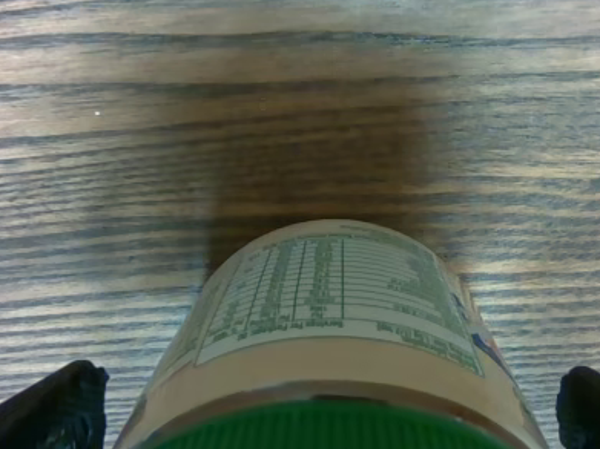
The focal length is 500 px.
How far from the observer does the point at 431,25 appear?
0.10 m

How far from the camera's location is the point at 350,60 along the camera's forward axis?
99 millimetres

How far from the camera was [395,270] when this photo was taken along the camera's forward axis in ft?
0.28

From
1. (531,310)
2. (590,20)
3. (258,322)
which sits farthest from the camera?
(531,310)

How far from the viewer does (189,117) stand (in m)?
0.11

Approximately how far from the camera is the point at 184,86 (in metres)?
0.10

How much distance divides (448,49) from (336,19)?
0.077 feet

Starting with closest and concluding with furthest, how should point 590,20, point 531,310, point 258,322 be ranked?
point 258,322, point 590,20, point 531,310

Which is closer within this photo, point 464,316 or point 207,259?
point 464,316

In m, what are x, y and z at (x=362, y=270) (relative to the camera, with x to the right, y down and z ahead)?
(0.011, 0.008, 0.083)

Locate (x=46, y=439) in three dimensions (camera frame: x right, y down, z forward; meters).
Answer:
(-0.034, 0.029, 0.072)

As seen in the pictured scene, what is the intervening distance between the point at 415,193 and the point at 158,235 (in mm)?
58

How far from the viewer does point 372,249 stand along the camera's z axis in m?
0.09

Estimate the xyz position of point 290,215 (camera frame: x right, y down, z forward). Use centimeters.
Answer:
(-0.2, -0.2, 11.2)

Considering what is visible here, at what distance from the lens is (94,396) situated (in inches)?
3.34

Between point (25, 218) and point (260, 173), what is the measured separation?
0.05 meters

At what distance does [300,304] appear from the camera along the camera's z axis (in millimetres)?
73

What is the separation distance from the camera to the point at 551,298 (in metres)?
0.11

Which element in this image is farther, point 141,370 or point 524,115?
point 141,370

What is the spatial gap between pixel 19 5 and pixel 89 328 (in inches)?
2.85

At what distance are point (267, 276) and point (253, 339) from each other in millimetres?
20

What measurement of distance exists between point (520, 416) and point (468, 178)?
0.179 ft

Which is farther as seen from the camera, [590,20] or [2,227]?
[2,227]
